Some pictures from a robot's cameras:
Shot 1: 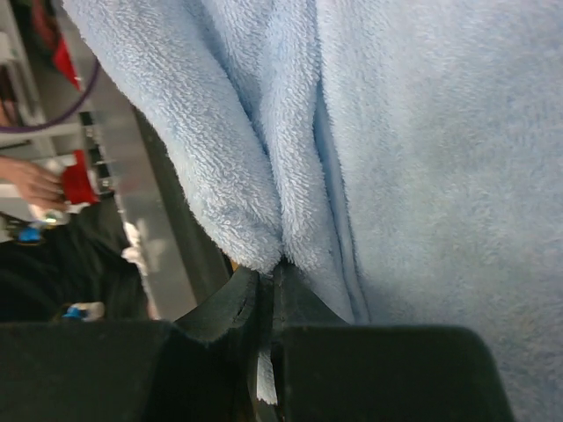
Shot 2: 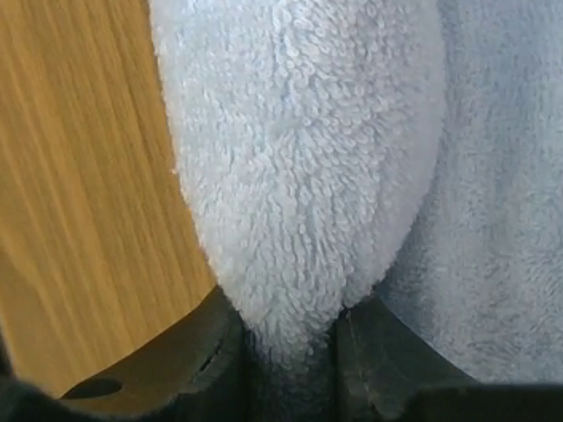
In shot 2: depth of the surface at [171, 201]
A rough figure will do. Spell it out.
Seven inches
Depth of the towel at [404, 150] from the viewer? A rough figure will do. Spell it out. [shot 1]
Four inches
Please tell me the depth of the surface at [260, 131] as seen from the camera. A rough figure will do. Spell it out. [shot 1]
Five inches
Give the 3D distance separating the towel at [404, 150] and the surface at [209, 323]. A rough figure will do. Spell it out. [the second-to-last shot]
Three inches
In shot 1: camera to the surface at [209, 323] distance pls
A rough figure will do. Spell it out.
Three inches
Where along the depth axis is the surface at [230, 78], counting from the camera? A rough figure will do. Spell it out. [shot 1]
Five inches
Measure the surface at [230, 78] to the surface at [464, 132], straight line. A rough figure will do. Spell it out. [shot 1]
Three inches
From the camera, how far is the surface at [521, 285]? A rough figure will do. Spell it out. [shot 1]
Three inches
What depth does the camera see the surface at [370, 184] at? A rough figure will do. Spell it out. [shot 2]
Four inches
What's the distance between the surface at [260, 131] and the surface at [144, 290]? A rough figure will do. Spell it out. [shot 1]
Thirty-three inches
